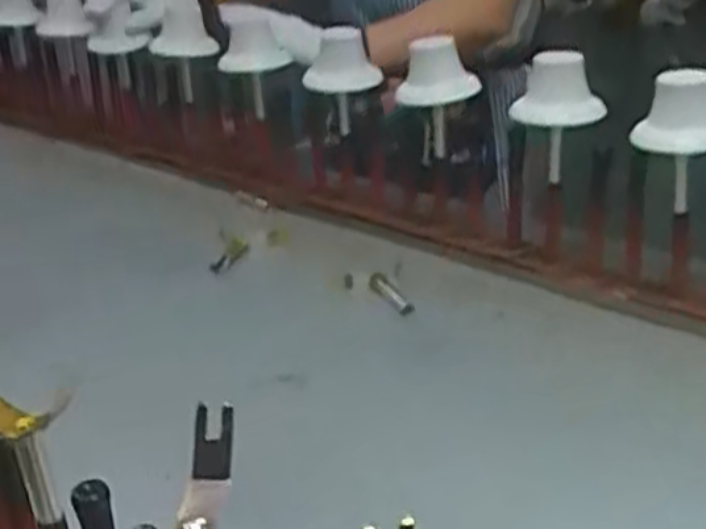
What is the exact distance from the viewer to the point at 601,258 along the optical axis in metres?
1.117

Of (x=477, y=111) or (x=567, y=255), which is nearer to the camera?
(x=567, y=255)

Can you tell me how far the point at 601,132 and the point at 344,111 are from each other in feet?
1.830

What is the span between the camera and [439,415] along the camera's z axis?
3.427 ft

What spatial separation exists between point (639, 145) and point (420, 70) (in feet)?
1.247

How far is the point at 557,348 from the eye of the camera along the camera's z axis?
41.79 inches

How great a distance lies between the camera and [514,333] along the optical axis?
3.612ft

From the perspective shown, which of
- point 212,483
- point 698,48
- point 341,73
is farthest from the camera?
point 341,73

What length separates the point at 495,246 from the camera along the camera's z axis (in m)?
1.235

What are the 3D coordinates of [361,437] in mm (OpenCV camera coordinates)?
(10, 196, 1095)

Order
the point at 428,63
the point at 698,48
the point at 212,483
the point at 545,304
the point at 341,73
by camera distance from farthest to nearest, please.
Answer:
1. the point at 341,73
2. the point at 428,63
3. the point at 545,304
4. the point at 698,48
5. the point at 212,483

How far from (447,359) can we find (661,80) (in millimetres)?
378

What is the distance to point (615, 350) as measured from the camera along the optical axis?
103.5cm

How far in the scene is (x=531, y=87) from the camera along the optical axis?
3.904 feet

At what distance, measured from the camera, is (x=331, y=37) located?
153.1cm

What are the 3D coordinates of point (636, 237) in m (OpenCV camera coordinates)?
(0.316, -0.030, 1.066)

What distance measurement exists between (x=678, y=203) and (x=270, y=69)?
918mm

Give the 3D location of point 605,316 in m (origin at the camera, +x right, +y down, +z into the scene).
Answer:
(0.286, 0.059, 1.090)

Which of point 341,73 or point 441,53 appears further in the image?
point 341,73

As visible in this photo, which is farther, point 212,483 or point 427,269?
point 427,269

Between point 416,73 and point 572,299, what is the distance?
1.226ft

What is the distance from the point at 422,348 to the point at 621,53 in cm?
39.8

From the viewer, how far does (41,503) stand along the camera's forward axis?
1.992 feet
